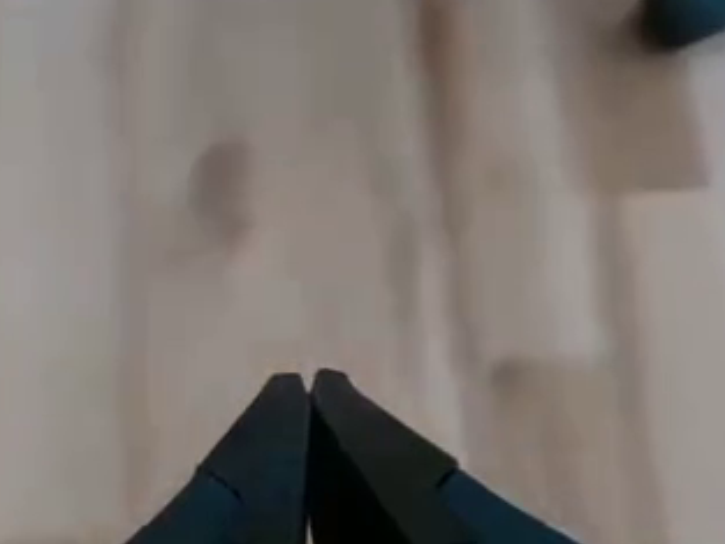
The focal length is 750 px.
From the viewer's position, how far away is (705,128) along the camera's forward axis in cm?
25.7

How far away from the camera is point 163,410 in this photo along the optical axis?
20.8 cm

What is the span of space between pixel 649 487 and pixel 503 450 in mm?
41

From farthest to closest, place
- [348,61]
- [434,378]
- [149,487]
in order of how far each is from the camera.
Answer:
[348,61]
[434,378]
[149,487]

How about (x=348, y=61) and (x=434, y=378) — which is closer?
(x=434, y=378)

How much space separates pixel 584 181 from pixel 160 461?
15.3 centimetres

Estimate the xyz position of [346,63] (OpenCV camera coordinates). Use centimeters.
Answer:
(-0.6, -6.7, 24.4)

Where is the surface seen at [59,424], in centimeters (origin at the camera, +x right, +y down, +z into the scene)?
(-8.5, 4.3, 20.2)

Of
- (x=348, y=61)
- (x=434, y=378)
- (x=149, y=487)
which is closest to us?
(x=149, y=487)

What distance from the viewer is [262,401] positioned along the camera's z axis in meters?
0.09

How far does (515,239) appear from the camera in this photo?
0.24m

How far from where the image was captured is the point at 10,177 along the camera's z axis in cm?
21.8

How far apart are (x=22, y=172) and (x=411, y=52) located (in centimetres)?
12.9

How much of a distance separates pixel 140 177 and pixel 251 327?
0.190 ft

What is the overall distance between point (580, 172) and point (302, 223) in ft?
0.29

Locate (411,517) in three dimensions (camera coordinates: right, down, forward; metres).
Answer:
(0.004, 0.021, 0.065)

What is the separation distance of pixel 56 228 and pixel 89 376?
46 mm

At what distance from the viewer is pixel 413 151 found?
0.24 meters

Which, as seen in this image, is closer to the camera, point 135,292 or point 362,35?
point 135,292

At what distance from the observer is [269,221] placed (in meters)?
0.23

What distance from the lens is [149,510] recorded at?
0.658 ft

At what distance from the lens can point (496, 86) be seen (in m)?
0.25

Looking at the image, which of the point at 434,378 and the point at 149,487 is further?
the point at 434,378
